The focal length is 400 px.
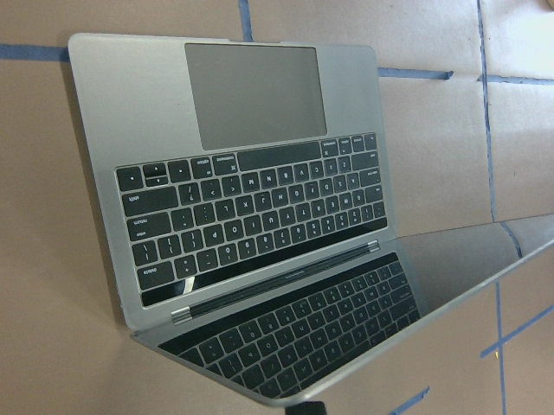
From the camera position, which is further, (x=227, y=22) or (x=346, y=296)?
(x=227, y=22)

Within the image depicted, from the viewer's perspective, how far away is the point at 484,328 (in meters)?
0.59

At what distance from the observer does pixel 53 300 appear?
0.27 m

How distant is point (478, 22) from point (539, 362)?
0.57 m

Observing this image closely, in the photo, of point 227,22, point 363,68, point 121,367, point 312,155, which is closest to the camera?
point 121,367

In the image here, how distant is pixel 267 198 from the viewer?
14.22 inches

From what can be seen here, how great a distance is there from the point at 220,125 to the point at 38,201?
0.14 m

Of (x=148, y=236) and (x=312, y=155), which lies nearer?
(x=148, y=236)

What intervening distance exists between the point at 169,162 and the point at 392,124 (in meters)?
0.28

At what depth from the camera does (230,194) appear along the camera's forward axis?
339mm

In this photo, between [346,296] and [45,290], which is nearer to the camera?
[346,296]

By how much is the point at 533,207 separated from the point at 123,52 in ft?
2.21

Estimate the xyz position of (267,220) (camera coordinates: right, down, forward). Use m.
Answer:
(-0.009, 0.009, 0.361)

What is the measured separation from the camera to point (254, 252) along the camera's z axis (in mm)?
353

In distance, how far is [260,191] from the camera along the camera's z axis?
0.36 meters

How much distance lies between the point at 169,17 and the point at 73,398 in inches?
11.49

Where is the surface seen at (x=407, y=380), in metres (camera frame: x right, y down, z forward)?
(0.158, 0.209, 0.491)

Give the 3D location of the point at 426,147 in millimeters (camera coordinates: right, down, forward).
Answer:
(187, -78, 505)

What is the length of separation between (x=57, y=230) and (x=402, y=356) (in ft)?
1.31

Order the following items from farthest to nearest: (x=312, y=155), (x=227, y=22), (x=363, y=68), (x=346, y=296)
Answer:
1. (x=363, y=68)
2. (x=312, y=155)
3. (x=227, y=22)
4. (x=346, y=296)

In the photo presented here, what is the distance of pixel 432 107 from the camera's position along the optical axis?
51.1 cm

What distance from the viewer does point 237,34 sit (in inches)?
13.81

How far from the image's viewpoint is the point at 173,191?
12.26 inches
